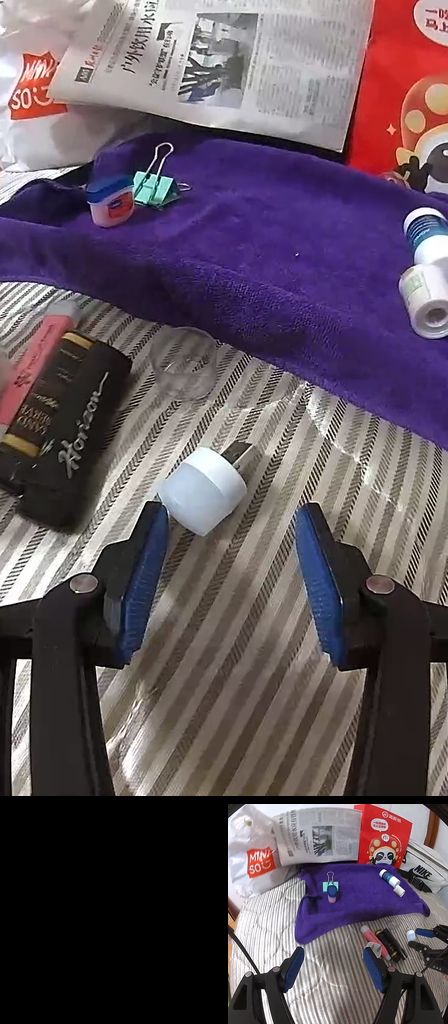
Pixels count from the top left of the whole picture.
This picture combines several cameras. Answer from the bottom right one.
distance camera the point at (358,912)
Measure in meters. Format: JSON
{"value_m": 0.199}

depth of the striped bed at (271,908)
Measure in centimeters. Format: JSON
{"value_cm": 23.9}

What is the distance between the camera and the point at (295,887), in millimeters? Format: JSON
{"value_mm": 292}

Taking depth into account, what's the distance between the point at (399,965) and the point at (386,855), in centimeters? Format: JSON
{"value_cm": 37.7}

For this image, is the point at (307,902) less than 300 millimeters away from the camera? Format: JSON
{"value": true}

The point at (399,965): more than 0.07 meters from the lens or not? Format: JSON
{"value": true}

